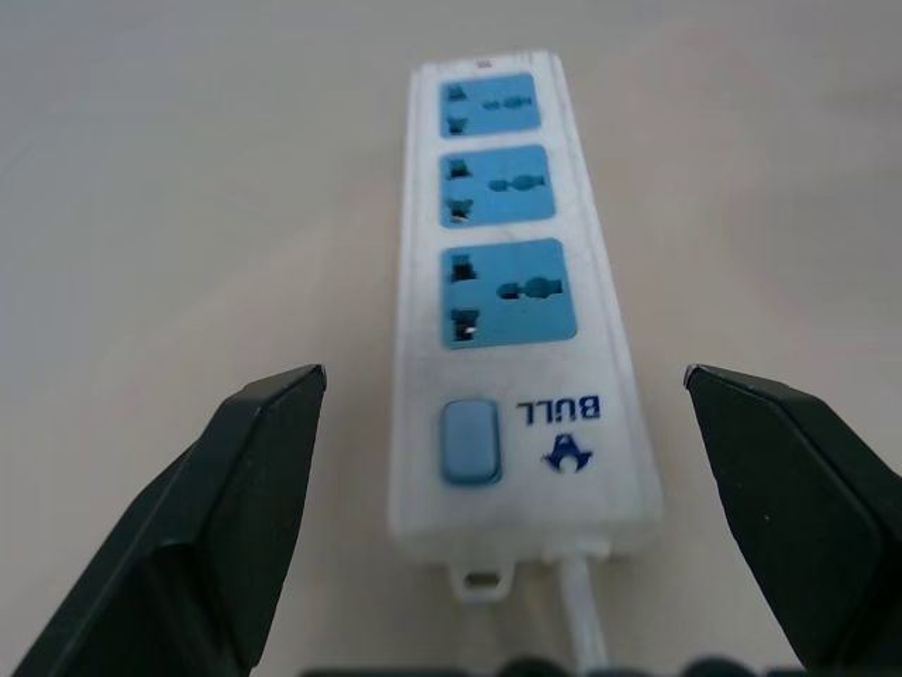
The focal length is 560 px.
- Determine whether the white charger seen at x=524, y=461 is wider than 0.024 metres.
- Yes
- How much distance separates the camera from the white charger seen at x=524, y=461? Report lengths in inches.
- 4.5 inches
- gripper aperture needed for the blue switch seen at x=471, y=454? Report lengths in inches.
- 0.5 inches
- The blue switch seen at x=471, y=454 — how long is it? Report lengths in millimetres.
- 19 millimetres
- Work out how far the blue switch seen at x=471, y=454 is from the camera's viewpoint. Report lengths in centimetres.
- 11.5 centimetres
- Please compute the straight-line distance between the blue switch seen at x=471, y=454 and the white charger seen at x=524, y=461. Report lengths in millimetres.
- 11 millimetres
